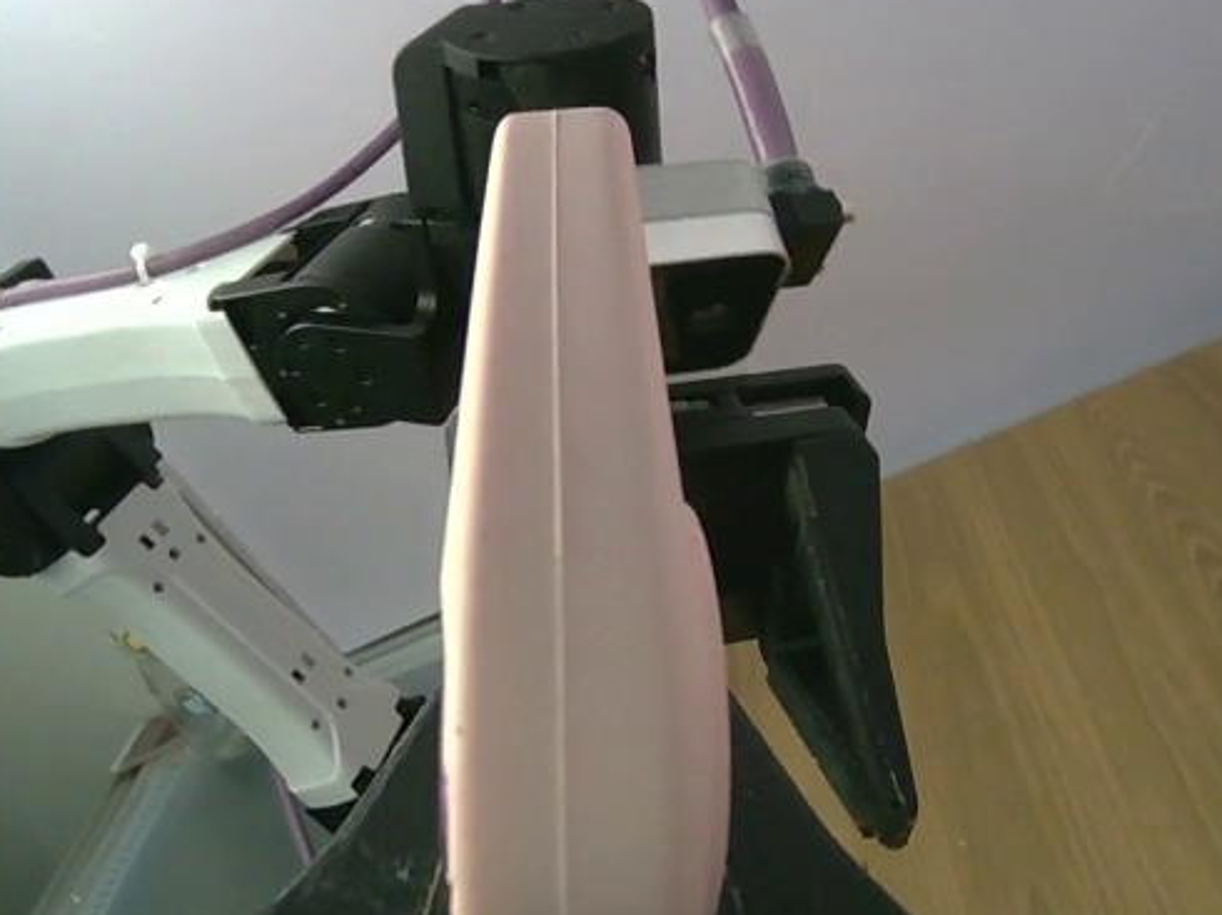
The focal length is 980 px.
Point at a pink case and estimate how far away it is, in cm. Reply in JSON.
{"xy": [587, 691], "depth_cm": 5.5}
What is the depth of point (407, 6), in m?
0.65
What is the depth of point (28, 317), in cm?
40.1
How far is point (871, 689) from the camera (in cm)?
18.3
